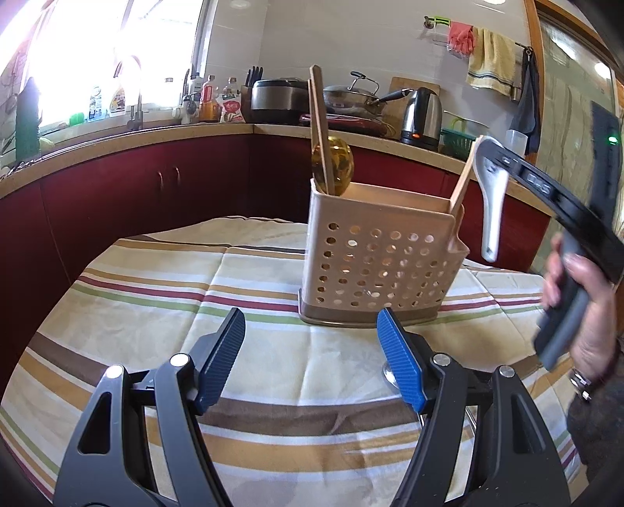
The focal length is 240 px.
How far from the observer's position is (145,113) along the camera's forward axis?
0.84 meters

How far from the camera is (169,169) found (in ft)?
1.98

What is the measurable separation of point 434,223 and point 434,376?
0.541ft

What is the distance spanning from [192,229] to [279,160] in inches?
19.95

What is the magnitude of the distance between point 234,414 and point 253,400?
22 millimetres

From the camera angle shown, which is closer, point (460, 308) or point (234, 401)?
point (234, 401)

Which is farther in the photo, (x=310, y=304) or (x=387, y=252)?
(x=310, y=304)

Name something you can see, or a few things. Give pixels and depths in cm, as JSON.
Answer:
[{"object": "beige L-shaped countertop", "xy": [118, 144], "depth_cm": 41.9}, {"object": "striped tablecloth", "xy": [156, 304], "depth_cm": 24.4}]

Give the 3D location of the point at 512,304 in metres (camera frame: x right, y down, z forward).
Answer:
(0.367, 0.096, 0.319)

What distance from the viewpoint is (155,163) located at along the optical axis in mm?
554

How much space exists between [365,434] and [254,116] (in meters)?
1.16

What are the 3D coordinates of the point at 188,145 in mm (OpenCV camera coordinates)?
(-389, -334, 630)

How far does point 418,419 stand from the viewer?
162 mm

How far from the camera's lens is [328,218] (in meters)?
0.20

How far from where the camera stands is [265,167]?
2.944ft

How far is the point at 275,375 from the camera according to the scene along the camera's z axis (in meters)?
0.20

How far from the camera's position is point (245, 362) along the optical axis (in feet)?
0.67

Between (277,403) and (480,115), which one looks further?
(480,115)
